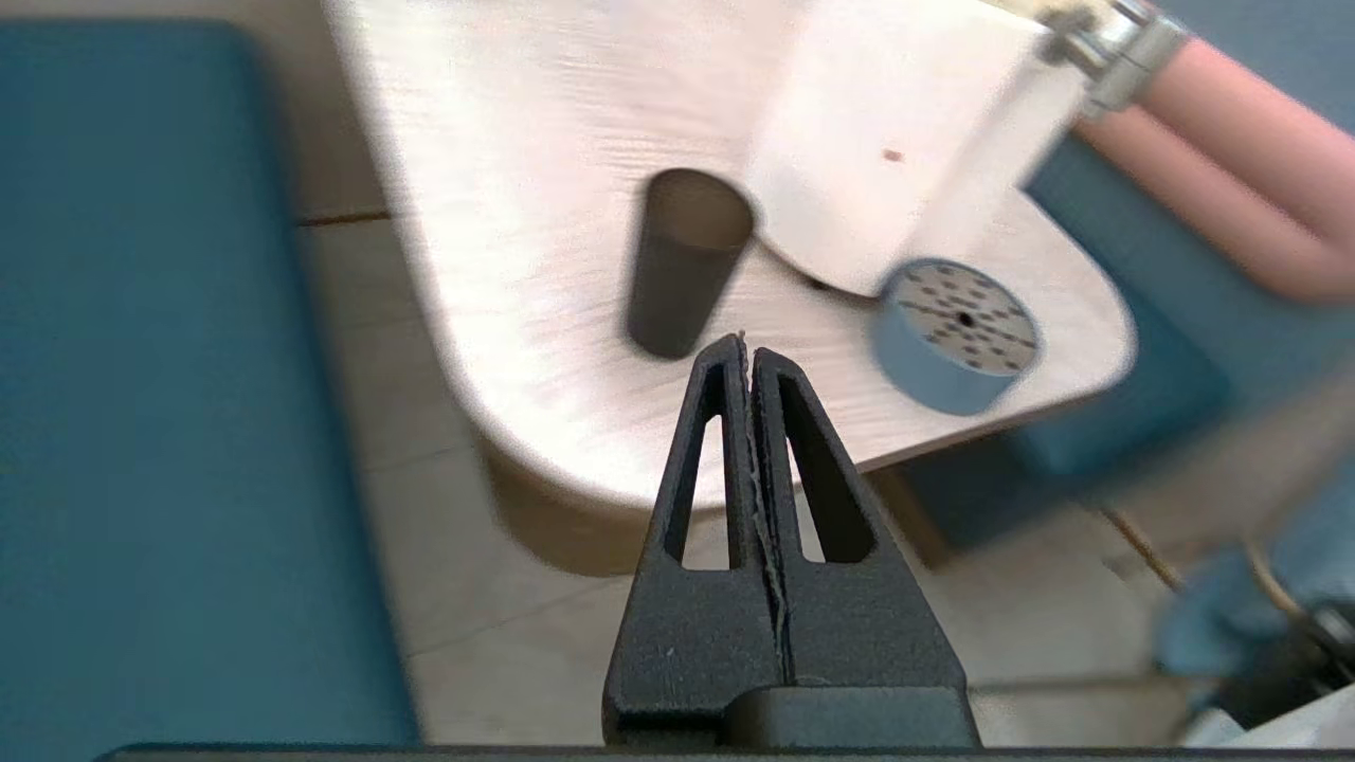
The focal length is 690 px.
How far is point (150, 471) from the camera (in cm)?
65.4
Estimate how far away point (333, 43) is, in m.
1.233
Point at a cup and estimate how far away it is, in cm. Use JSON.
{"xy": [683, 265], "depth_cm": 42.4}
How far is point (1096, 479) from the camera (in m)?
1.050
